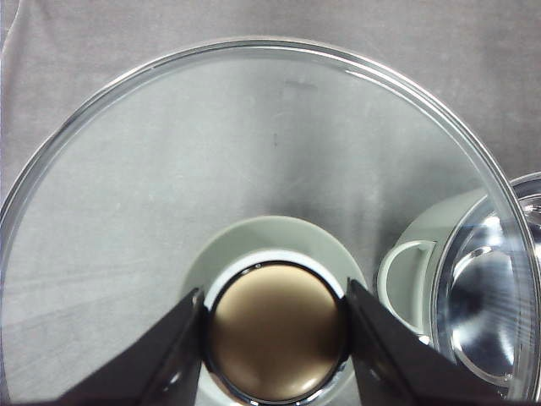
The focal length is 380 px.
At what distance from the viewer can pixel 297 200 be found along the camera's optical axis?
0.44 m

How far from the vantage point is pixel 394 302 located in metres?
0.31

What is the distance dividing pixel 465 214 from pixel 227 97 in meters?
0.30

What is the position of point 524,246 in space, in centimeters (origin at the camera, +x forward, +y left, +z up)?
(17.0, -10.7, -1.9)

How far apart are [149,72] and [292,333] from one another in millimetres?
131

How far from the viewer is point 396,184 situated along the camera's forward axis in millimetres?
452

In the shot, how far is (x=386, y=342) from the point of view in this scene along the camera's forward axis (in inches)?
3.17

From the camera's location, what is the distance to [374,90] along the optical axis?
1.568 feet

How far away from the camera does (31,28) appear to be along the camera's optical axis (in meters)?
0.47

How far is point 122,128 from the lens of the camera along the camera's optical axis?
450mm

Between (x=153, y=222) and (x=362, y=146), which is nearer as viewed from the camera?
(x=153, y=222)

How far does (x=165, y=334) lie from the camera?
84 millimetres

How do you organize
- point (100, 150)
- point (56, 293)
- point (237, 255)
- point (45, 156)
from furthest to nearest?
point (100, 150) → point (56, 293) → point (45, 156) → point (237, 255)

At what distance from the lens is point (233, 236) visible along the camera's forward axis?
12.8 cm

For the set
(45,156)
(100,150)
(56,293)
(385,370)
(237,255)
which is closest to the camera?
(385,370)

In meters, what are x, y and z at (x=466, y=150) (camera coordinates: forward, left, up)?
(0.178, -0.085, 0.024)

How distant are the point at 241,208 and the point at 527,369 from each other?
0.32 meters

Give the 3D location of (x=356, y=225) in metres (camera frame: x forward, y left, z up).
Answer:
(0.439, -0.086, -0.026)

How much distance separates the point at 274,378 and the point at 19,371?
0.42m

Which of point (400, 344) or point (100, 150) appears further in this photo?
point (100, 150)

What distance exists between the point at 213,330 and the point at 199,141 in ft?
1.23

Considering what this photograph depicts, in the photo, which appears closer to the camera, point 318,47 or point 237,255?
point 237,255

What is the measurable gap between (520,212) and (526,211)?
0.19 meters
